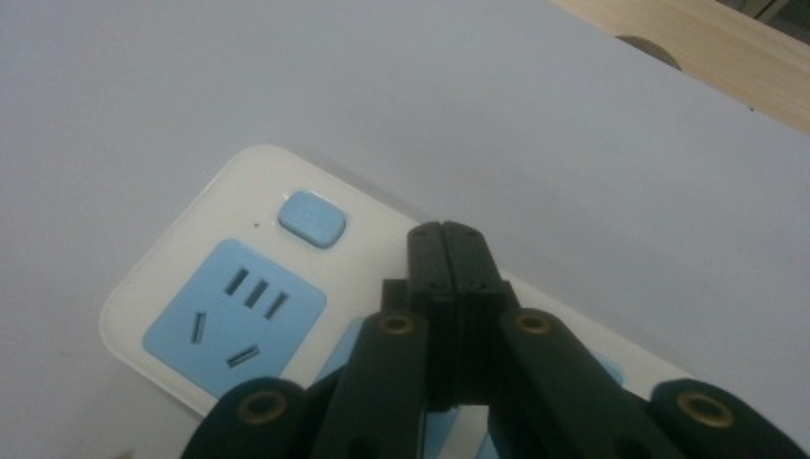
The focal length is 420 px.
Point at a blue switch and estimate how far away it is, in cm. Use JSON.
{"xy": [310, 218], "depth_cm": 11.7}
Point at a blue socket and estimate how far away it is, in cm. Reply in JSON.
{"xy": [235, 316], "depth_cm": 10.6}
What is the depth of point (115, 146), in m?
0.155
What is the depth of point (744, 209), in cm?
17.0
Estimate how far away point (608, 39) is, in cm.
20.1
